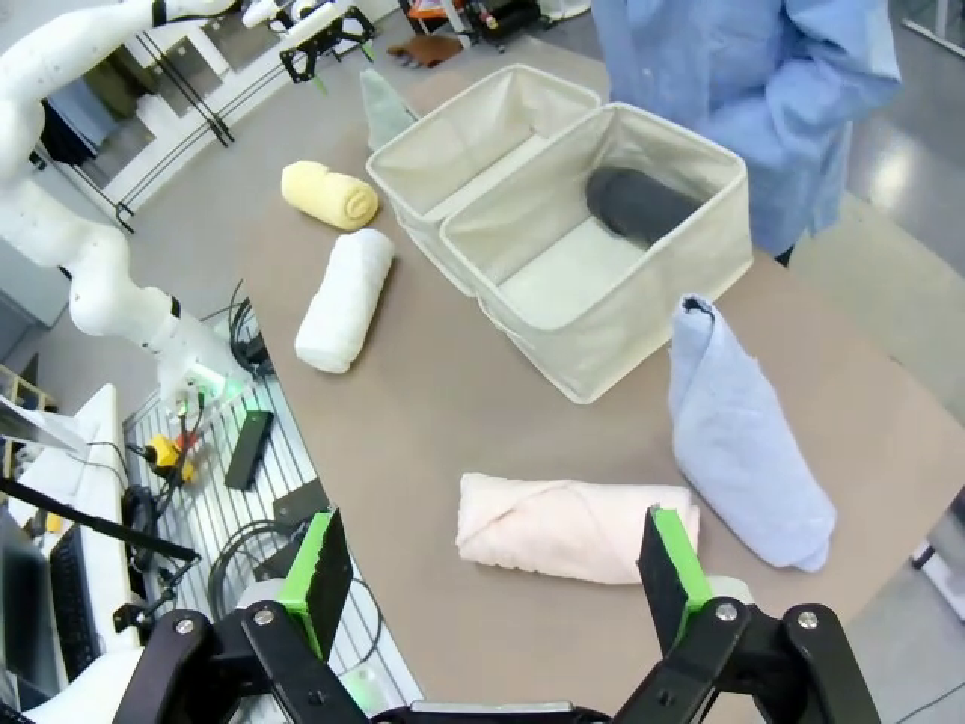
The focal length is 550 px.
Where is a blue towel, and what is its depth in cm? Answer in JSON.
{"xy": [735, 448], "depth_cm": 40.2}
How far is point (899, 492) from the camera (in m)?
0.408
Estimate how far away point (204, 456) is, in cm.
96.2
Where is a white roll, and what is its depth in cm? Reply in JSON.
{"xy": [329, 340], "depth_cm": 67.3}
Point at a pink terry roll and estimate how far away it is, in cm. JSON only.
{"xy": [570, 528], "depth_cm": 44.4}
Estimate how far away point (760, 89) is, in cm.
52.6
